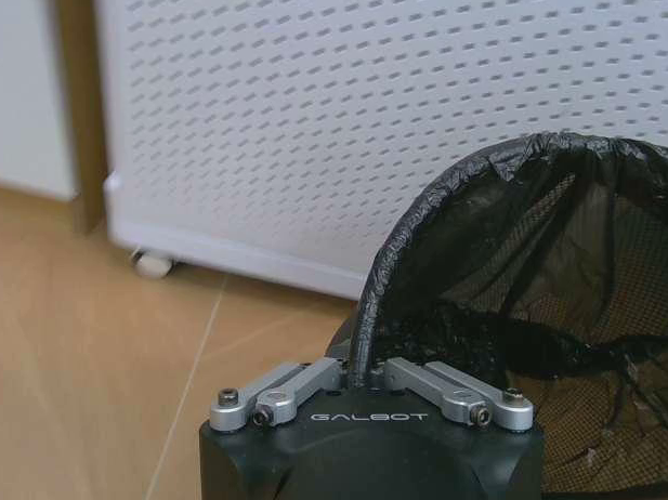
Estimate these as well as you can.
farther object (the spot at (295, 355) | the spot at (289, 37)): the spot at (295, 355)
camera-to-spot at (179, 422) distance: 0.44 meters
sensor-to-spot at (335, 92) distance: 0.43 meters
camera range to the spot at (159, 122): 0.49 meters
proximity winner the spot at (7, 229) vs the spot at (120, 120): the spot at (120, 120)
